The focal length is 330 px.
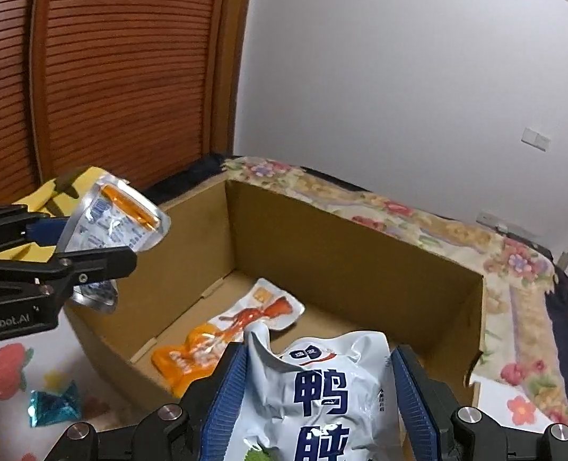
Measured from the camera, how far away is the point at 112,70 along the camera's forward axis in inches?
30.00

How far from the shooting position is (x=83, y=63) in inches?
26.14

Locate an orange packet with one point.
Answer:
[227, 334]

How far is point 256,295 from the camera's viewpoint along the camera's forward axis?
0.371 m

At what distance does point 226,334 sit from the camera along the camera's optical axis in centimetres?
31.6

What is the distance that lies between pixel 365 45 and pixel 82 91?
1590mm

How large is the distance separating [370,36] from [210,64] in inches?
42.89

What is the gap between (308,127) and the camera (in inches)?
83.34

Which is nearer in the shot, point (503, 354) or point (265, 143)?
point (503, 354)

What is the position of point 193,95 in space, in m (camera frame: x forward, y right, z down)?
(1.112, -0.343, -0.506)

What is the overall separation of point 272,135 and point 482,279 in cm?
214.1

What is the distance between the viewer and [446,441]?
58 millimetres

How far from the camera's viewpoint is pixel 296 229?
35.7 centimetres

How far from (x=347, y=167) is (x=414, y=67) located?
2.614ft

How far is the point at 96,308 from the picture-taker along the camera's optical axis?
0.578 ft

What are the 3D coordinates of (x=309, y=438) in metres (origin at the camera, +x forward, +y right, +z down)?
(0.084, 0.007, 0.063)

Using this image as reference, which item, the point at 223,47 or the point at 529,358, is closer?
the point at 529,358

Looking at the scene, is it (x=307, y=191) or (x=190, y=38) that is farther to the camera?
(x=307, y=191)

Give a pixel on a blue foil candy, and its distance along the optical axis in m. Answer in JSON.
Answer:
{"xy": [54, 399], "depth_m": 0.221}
